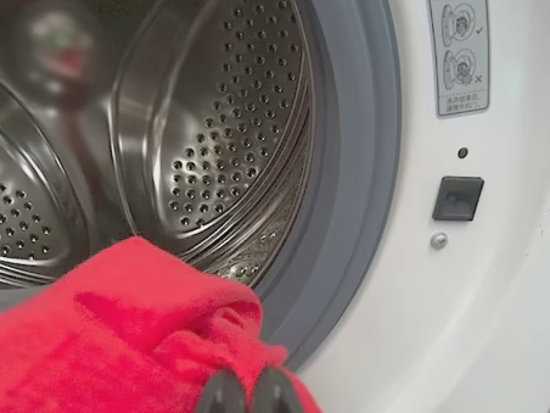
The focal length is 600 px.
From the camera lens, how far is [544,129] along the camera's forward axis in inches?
10.54

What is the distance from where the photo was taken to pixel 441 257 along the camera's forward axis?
0.960ft

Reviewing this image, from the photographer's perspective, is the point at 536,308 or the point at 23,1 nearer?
the point at 536,308

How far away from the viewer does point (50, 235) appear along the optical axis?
1.975 ft

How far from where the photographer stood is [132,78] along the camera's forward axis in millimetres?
562

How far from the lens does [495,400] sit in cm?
32.2

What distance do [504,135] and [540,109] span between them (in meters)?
0.02

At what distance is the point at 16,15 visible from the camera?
52.4cm

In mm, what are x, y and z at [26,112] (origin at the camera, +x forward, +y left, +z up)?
(558, 226, 84)

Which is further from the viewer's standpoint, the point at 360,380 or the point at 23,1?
the point at 23,1

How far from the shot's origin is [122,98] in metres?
0.57

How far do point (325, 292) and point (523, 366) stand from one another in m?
0.12

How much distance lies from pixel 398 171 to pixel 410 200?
15 mm

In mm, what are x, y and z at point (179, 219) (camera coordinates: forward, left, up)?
(624, 99, -15)

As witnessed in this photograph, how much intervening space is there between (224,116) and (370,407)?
35.1cm

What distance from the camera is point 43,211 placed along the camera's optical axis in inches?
23.41

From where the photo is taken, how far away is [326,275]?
11.18 inches

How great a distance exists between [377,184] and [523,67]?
7.6cm

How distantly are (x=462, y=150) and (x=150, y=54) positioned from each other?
355 mm

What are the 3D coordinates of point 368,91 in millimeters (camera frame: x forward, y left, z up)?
(250, -37, 44)
